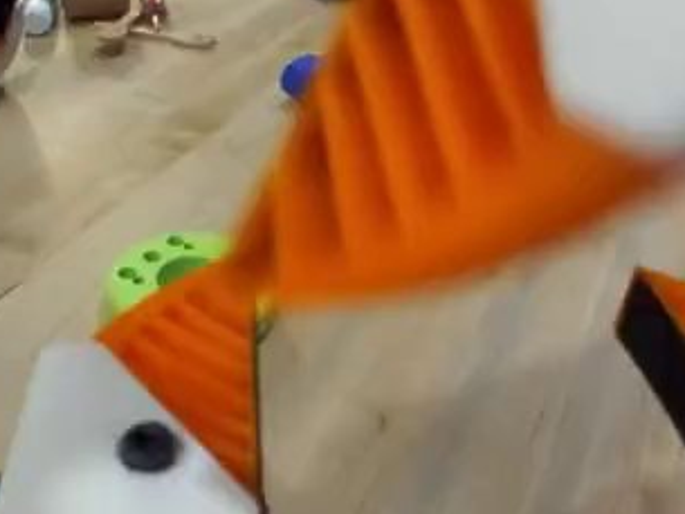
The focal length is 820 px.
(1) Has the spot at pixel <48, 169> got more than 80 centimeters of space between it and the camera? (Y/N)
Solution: N
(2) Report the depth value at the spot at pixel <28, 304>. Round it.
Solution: roughly 42 centimeters
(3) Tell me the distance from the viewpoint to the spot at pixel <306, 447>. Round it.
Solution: roughly 36 centimeters
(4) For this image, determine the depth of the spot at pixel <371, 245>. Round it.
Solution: roughly 11 centimeters
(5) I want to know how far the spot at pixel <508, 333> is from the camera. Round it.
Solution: roughly 45 centimeters
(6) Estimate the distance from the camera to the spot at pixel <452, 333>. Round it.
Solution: roughly 44 centimeters
